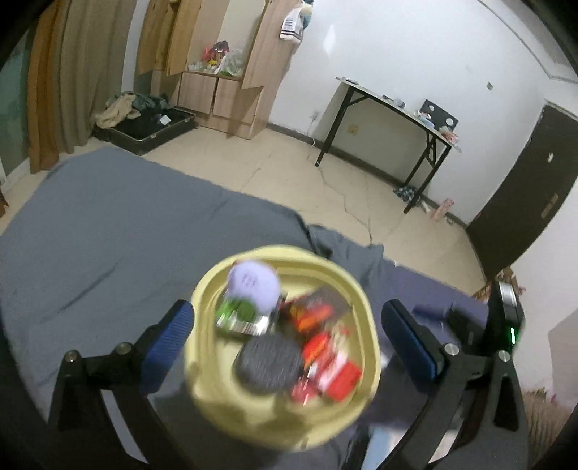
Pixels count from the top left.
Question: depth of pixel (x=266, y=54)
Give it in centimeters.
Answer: 111.0 cm

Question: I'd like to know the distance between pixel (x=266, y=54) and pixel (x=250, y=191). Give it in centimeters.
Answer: 100.1 cm

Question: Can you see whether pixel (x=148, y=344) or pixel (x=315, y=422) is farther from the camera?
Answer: Pixel (x=315, y=422)

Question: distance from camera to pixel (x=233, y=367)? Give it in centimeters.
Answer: 25.3 cm

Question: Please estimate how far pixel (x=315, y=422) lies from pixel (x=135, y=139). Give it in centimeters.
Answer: 159.1 cm

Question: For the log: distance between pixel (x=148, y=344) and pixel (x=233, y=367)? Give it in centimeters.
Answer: 22.2 cm

